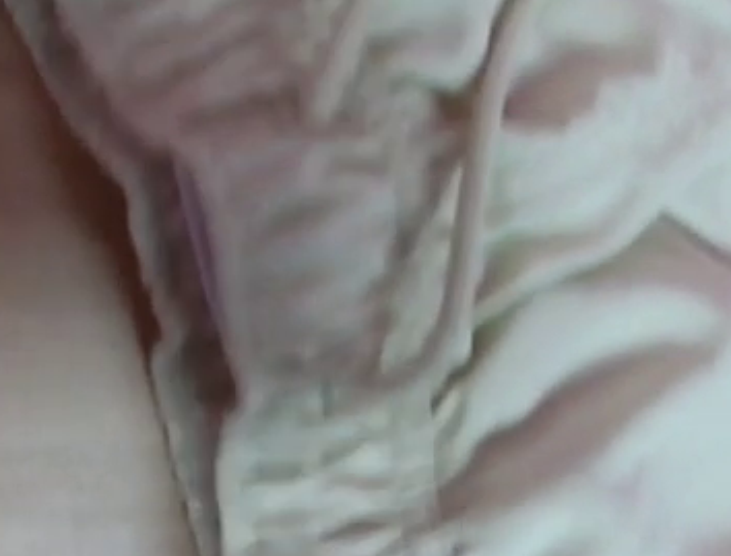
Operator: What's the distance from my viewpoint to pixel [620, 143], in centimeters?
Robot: About 17.4 centimeters.
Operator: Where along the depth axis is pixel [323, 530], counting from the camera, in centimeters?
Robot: About 15.2 centimeters.
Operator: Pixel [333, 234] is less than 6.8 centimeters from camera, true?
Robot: No.
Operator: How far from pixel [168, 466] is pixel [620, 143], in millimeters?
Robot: About 112 millimeters.
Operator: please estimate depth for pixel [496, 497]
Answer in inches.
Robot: About 6.3 inches.
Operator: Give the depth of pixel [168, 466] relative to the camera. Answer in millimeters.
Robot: About 161 millimeters.
